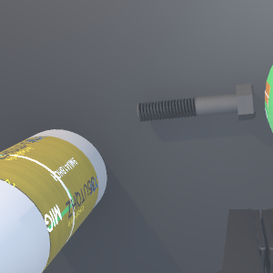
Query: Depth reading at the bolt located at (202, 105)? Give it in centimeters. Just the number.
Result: 19.6
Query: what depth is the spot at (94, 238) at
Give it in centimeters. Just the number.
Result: 24.2
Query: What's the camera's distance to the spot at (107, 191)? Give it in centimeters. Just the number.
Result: 23.3
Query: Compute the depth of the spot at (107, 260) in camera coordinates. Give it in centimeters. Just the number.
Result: 24.4
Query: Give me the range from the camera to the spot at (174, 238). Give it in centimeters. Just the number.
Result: 23.1
